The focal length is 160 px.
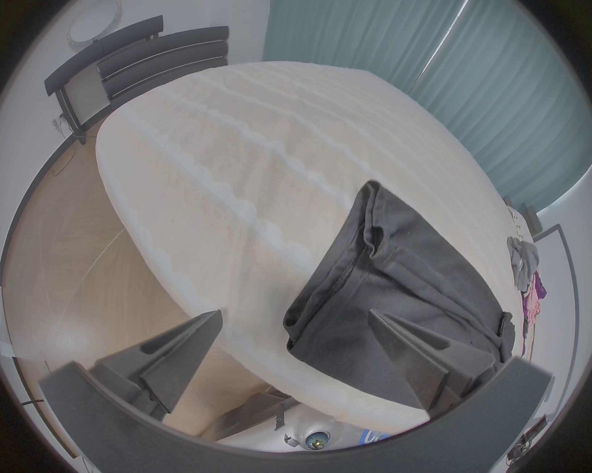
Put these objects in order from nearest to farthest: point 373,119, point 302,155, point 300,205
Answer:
1. point 300,205
2. point 302,155
3. point 373,119

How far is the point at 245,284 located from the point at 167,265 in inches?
2.42

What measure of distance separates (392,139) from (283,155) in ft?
0.794

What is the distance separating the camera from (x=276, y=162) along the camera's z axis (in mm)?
151

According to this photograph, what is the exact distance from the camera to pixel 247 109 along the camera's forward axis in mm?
181

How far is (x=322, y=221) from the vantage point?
140mm

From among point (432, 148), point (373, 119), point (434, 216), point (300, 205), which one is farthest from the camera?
point (432, 148)

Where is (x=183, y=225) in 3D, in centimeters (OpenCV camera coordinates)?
(-8.8, -0.9, 11.0)

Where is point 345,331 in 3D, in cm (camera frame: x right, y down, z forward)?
(3.7, 7.0, 10.5)

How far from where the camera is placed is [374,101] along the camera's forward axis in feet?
1.118

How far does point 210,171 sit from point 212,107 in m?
0.133

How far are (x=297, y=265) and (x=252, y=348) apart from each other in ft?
0.220

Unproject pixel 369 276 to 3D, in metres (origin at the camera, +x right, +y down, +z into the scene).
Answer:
(0.061, 0.033, 0.124)

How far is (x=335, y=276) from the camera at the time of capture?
0.120 metres

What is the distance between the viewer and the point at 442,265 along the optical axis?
0.140 m

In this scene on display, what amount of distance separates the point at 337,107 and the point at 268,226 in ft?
0.946

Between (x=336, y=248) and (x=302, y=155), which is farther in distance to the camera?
(x=302, y=155)

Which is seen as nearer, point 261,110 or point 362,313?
point 362,313

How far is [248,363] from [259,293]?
0.173 ft

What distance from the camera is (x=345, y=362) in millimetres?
94

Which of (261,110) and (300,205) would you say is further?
(261,110)

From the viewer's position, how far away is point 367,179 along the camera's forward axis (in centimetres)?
18.0

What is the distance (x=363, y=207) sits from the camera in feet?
0.496
